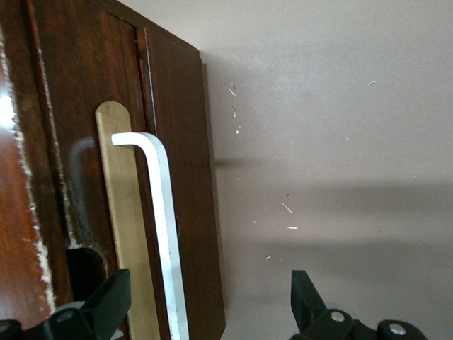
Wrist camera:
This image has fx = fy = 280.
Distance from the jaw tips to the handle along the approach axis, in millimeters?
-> 8 mm
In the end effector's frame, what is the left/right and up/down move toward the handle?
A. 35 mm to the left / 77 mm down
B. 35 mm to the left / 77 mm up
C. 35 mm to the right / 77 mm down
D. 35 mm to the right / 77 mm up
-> B.
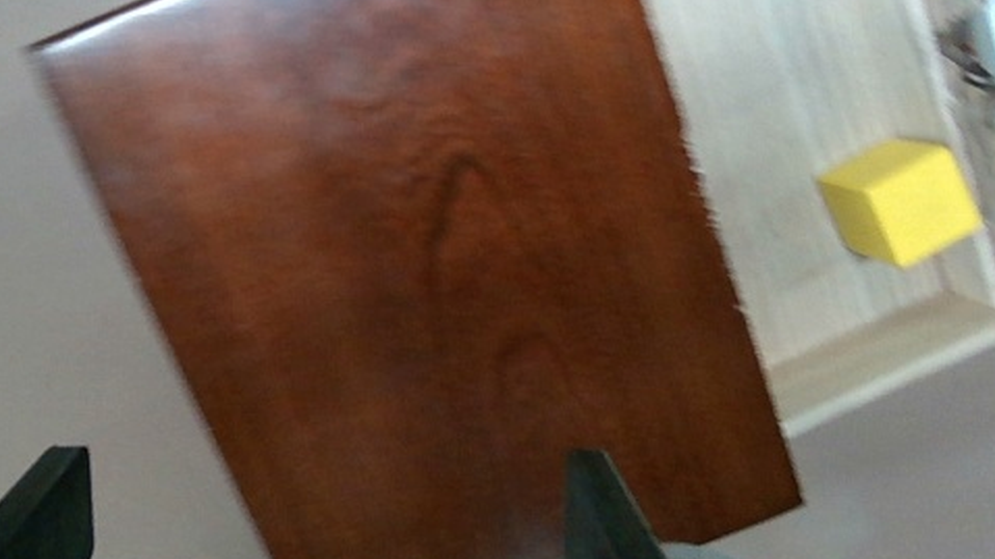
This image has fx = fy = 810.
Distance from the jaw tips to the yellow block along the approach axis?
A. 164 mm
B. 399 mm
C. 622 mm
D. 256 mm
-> D.
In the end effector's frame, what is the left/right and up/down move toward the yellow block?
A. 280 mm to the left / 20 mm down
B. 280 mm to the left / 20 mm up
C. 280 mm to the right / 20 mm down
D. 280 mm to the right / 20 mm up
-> D.
